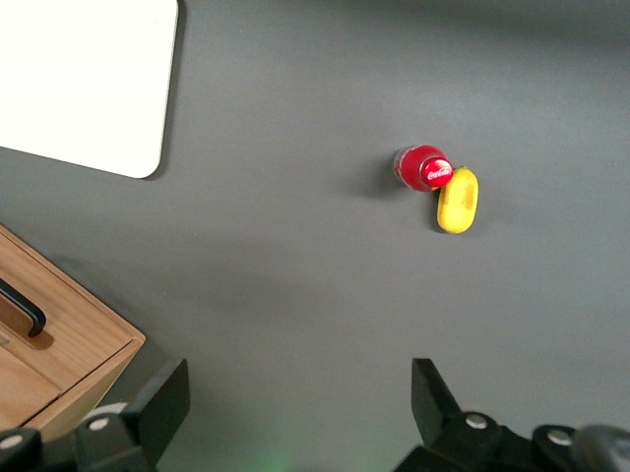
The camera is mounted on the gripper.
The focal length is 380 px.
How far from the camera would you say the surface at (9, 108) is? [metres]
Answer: Estimated at 0.542 m.
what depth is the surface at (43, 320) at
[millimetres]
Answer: The surface at (43, 320) sits about 472 mm away.
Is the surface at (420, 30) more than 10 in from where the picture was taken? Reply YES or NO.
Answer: YES
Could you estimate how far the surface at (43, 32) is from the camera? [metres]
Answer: Roughly 0.517 m from the viewpoint.
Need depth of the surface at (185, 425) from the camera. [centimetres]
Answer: The depth is 63.3 cm.
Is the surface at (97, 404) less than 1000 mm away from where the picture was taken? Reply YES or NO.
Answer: YES
